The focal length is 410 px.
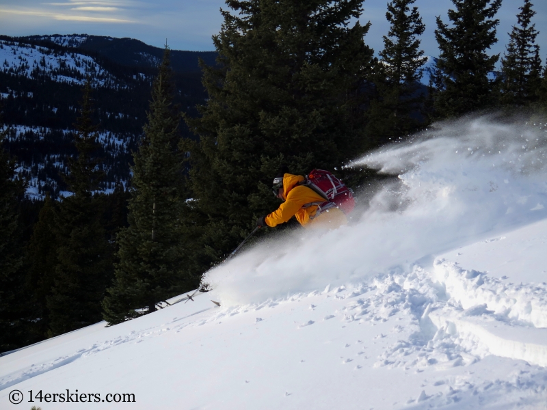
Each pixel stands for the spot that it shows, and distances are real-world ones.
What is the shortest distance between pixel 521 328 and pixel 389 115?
2516cm

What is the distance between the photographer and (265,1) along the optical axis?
15.3m

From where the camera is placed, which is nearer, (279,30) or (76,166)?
(279,30)

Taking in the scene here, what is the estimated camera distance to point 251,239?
15.3 metres

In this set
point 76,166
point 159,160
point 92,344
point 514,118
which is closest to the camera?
point 92,344

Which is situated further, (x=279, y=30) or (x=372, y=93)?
(x=372, y=93)

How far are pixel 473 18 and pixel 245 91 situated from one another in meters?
15.0

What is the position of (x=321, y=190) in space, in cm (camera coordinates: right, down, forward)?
(99, -29, 850)

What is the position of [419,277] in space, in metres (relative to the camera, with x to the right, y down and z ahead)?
(2.05, 1.01, 5.83)

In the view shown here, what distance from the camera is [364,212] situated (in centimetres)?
1048

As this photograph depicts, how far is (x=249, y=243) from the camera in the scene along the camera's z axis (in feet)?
49.2

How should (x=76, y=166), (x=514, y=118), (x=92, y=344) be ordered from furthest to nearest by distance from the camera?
(x=76, y=166) → (x=514, y=118) → (x=92, y=344)

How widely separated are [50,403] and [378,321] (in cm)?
447

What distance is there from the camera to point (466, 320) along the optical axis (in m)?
3.87

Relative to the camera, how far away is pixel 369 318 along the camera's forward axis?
4.74 meters

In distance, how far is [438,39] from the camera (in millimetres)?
23344

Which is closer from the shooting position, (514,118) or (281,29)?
(281,29)

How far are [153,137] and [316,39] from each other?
795 cm

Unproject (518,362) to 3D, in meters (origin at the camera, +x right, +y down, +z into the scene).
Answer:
(1.85, 1.19, 3.12)

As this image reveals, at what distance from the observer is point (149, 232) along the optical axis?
1830 centimetres

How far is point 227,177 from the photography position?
49.8 ft

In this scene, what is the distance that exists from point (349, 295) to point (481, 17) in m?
22.2

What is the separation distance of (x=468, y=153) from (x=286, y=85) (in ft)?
25.1
